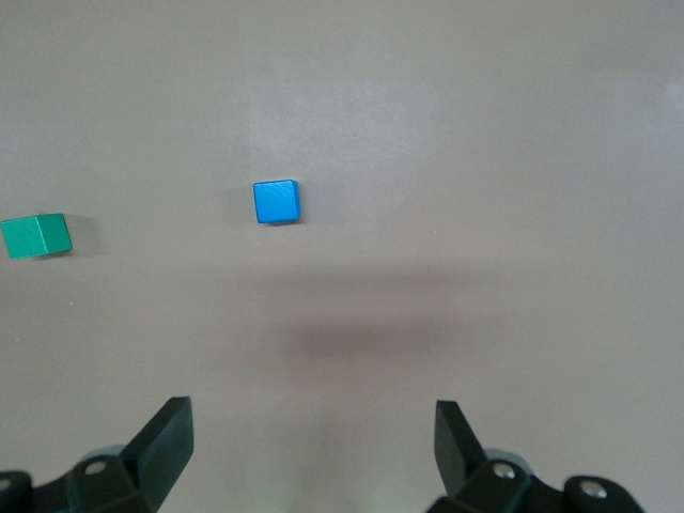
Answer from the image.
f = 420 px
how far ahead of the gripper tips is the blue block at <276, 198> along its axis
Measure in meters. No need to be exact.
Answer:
Close to 0.36 m.
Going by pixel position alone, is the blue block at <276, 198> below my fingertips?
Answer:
No.
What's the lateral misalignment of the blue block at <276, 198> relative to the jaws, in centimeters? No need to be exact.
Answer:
My estimate is 7 cm to the left.
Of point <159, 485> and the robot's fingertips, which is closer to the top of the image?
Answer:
The robot's fingertips are nearer the top of the image than point <159, 485>.
